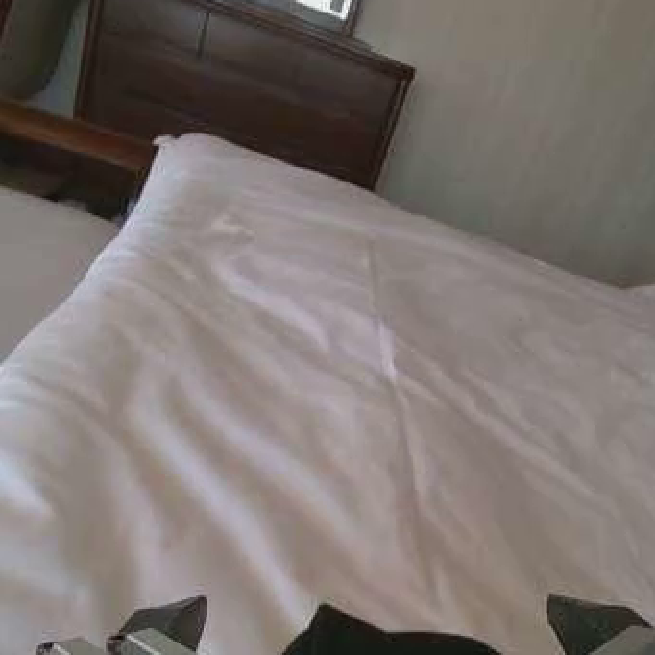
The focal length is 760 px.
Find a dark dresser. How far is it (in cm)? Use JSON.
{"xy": [183, 58], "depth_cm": 268.3}
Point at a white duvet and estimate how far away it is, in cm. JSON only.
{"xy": [306, 394], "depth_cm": 60.1}
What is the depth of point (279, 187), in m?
1.25
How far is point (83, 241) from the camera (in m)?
1.27
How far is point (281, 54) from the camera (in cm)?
269.5
